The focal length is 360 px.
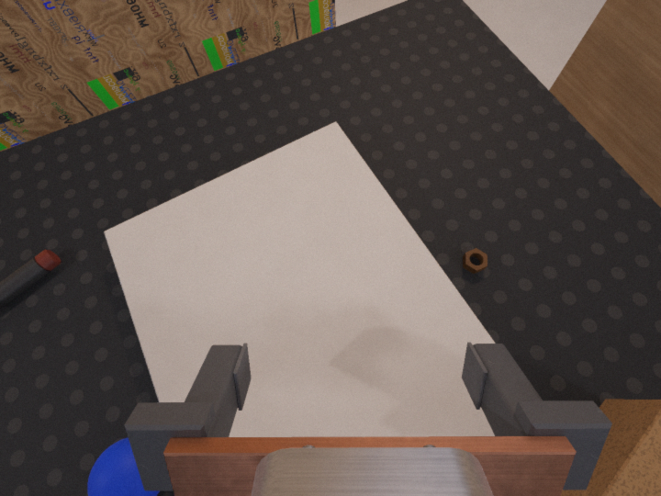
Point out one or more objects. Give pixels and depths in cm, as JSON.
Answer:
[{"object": "box", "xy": [302, 298], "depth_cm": 20.1}, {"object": "ball", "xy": [117, 473], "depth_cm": 16.4}, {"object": "nut", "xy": [477, 255], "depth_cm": 22.5}]

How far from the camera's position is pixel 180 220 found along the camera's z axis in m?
0.224

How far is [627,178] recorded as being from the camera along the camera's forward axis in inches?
9.58

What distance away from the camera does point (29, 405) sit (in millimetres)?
209

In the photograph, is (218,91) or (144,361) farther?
(218,91)

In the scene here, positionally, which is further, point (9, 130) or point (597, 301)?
point (9, 130)

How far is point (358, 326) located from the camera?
0.193 metres

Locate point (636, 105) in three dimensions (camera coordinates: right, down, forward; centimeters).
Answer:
(40.8, -19.0, 48.2)

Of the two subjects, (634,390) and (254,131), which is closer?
(634,390)

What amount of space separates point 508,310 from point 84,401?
9.92 inches

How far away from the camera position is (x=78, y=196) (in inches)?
10.35

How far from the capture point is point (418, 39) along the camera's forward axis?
304 mm

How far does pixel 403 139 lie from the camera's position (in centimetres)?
26.6

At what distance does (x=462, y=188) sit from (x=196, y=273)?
0.180 metres

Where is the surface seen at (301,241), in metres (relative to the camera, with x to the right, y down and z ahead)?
(-0.017, -0.004, 0.214)

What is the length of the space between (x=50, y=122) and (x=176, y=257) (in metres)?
0.546

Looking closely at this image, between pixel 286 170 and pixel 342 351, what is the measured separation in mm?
119

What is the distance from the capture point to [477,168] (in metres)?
0.253
